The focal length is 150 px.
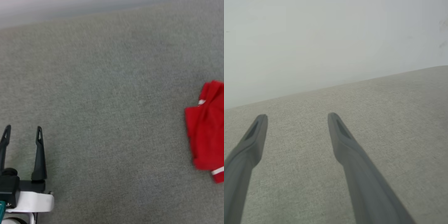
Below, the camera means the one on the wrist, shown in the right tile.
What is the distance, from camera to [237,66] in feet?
1.39

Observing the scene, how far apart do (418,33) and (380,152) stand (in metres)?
0.63

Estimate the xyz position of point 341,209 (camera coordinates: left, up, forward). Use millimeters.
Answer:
(-5, -95, 154)

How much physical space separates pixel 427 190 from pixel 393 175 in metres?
0.03

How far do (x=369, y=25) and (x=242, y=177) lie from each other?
611 millimetres

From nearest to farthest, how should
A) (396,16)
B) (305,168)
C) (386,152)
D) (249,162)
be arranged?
(249,162) → (305,168) → (386,152) → (396,16)

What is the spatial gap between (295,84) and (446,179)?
467 mm

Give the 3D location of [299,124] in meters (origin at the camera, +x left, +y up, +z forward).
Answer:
(0.063, -0.023, 0.260)

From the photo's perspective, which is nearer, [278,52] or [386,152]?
[386,152]

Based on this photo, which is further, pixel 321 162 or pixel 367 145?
pixel 367 145

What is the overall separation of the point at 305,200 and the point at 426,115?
0.795ft

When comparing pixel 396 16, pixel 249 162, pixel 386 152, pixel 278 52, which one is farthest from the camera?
pixel 396 16

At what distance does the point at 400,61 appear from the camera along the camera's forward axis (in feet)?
2.26

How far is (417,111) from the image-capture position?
29.9 centimetres

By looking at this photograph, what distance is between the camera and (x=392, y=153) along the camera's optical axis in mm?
215

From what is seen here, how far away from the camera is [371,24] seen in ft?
1.81

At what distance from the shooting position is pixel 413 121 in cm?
27.5

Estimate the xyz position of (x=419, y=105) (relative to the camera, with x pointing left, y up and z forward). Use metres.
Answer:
(-0.153, 0.014, 0.318)

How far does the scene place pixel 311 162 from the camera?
0.20 meters

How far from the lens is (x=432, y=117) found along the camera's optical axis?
11.11 inches

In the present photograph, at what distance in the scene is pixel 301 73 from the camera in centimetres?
52.4

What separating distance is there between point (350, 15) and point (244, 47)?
356 mm
